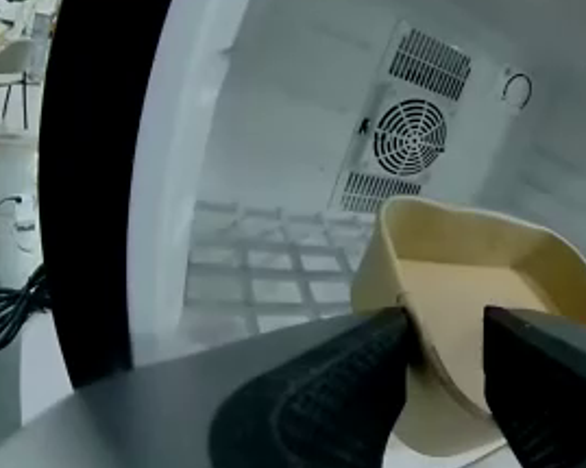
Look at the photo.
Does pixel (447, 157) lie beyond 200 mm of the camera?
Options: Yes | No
Yes
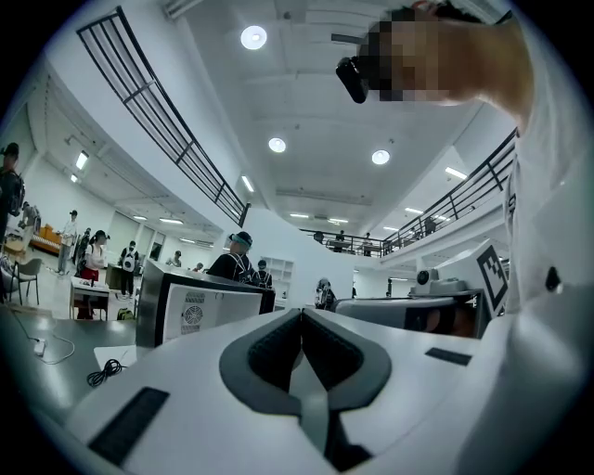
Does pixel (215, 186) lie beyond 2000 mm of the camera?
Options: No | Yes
Yes
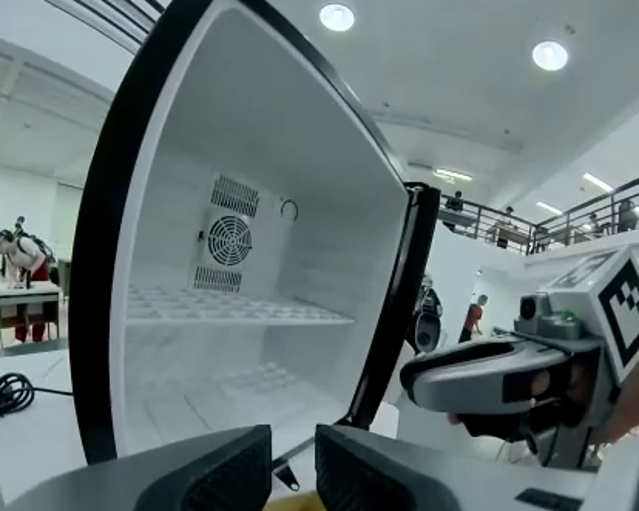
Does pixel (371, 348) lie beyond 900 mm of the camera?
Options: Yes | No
No
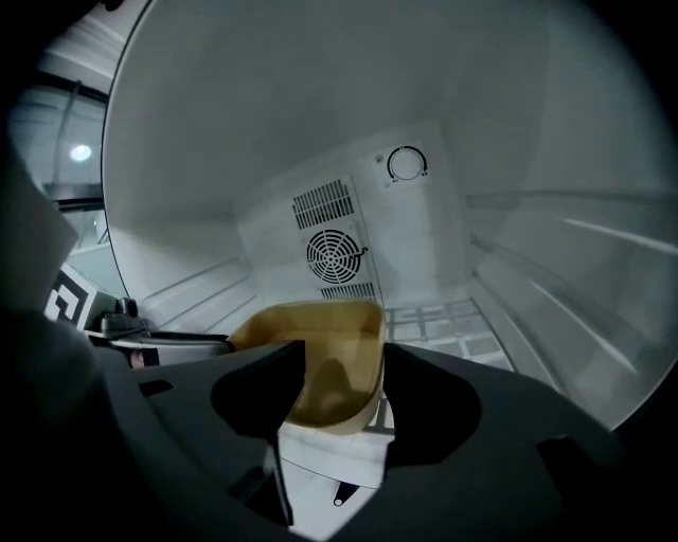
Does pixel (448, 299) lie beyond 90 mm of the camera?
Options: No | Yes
Yes
